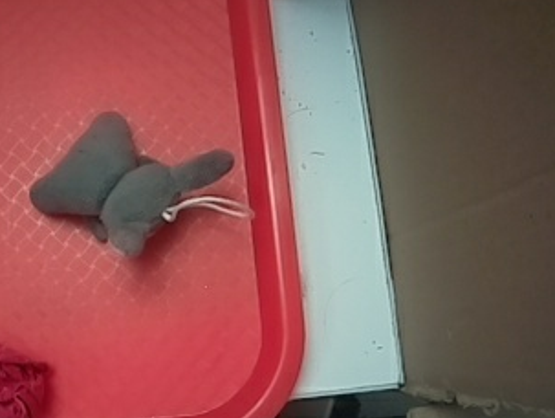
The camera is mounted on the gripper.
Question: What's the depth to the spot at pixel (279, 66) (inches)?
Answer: About 12.4 inches.

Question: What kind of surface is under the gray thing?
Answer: It's lying on a red tray with a crisscross textured pattern.

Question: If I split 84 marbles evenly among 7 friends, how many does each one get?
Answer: Each friend gets 12 marbles.

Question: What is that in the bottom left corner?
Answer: It's something crumpled and dark pink or red, possibly fabric.

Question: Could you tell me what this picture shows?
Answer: A small gray soft toy with a thin white loop lies on a red tray, with a pale board and a brown cardboard-like surface to the right.

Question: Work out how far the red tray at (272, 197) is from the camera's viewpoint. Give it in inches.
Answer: About 11.4 inches.

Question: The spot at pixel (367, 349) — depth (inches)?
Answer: About 11.7 inches.

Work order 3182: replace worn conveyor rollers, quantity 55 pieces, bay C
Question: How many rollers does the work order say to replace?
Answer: The work order calls for 55 pieces.

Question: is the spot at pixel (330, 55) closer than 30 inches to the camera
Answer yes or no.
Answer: Yes.

